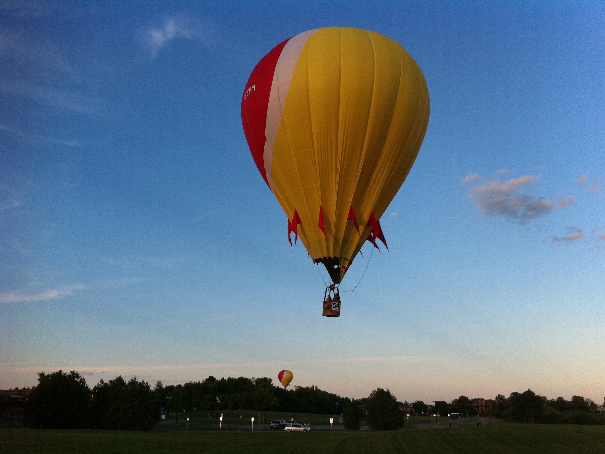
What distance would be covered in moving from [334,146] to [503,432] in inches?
903

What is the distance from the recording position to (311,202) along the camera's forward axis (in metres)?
26.7

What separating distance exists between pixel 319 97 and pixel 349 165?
3.77m

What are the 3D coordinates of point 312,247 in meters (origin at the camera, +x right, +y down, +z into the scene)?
(0.56, 1.10, 27.03)

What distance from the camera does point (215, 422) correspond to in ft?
241

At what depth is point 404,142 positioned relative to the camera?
27.0 m

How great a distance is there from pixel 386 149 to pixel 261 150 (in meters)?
7.07

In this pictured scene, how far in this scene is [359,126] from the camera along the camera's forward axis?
25730mm

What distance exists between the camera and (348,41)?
26463mm

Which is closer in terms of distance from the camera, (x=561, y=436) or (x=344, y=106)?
(x=344, y=106)

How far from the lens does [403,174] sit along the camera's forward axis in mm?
28306

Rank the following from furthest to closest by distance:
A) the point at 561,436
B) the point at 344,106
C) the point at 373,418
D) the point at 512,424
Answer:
the point at 373,418 > the point at 512,424 > the point at 561,436 > the point at 344,106

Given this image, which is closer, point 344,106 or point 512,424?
point 344,106

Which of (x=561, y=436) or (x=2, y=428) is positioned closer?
(x=561, y=436)

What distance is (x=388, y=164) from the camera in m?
26.9

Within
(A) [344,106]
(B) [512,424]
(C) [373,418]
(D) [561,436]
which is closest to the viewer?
(A) [344,106]

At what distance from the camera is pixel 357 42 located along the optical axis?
2645 cm

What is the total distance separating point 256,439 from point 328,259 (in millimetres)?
18760

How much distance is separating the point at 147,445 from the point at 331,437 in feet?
49.9

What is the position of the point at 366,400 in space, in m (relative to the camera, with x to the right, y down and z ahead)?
(6.93, 18.79, 54.22)

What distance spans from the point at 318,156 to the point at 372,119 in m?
3.34

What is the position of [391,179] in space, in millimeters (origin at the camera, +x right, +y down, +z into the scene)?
(4906, -2598, 27495)

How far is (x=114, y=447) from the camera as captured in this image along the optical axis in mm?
29859
